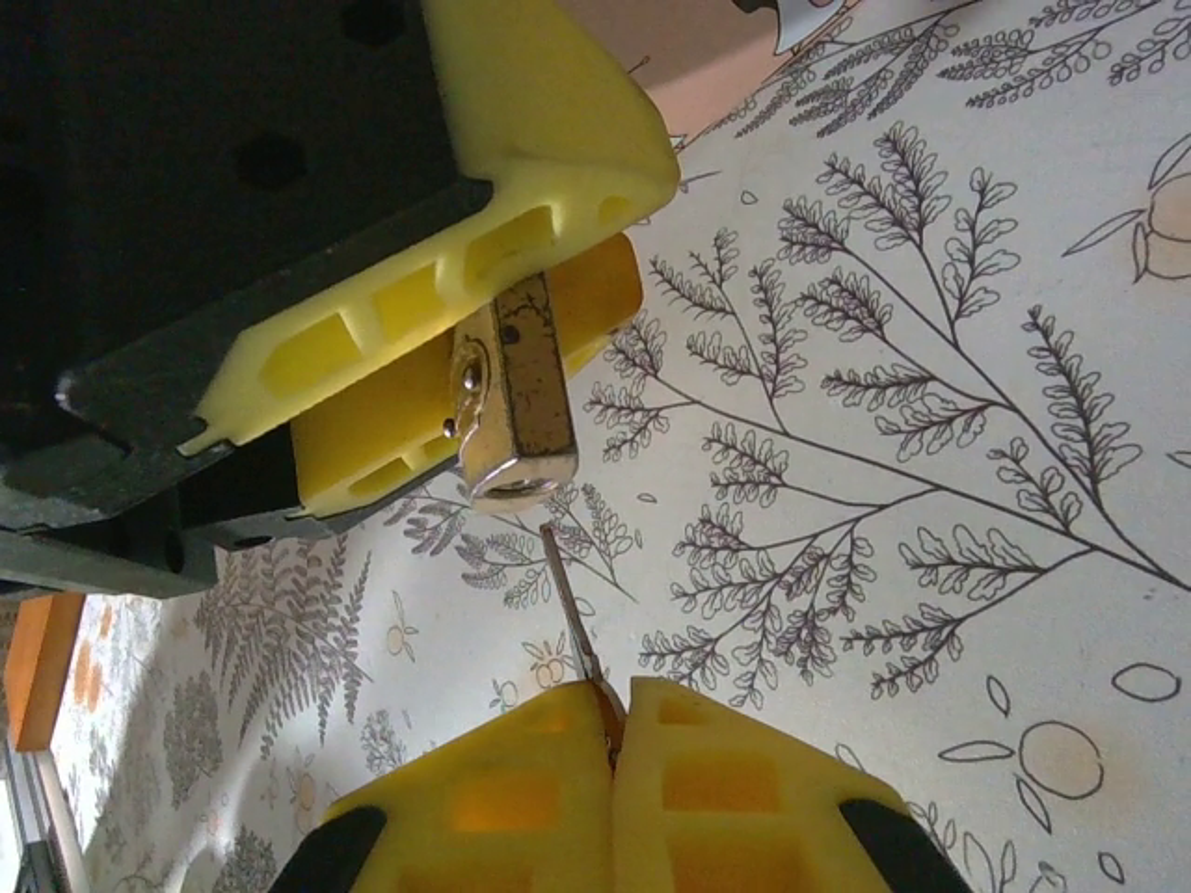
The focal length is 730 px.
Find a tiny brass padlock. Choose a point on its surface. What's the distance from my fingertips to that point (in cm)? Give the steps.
Where the fingertips would meet: at (610, 722), depth ≈ 9.3 cm
Tiny brass padlock: at (516, 400), depth ≈ 8.7 cm
Forward = object depth - fingertip depth = 8.7 - 9.3 = -0.6 cm
Right of the fingertips ≈ -1.1 cm
Down from the fingertips ≈ -4.1 cm
Straight-line distance = √(forward² + right² + down²) = √((-0.6)² + (-1.1)² + (-4.1)²) = 4.3 cm
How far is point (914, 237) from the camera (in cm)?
11.3
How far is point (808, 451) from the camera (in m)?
0.120
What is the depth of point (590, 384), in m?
0.160
